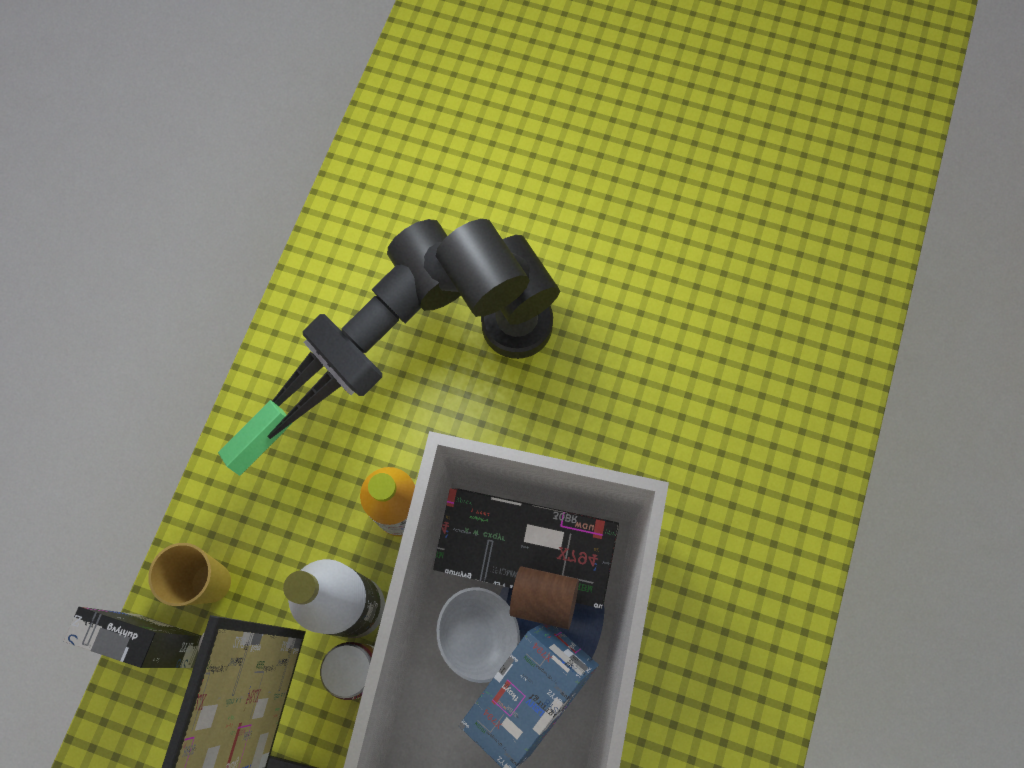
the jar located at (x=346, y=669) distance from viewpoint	101.8 cm
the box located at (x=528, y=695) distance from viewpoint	93.3 cm
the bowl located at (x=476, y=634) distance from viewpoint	102.2 cm
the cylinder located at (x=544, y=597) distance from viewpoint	96.0 cm
